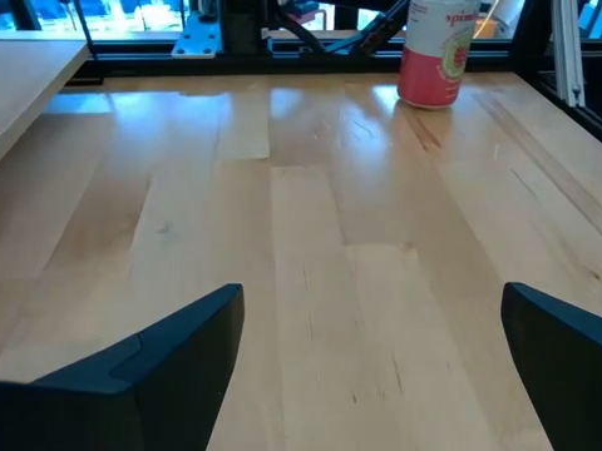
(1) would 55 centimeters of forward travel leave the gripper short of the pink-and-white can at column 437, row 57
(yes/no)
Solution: no
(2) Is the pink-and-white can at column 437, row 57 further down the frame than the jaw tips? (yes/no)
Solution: No.
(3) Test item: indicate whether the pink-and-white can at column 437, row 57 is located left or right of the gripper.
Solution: Confirmed: right.
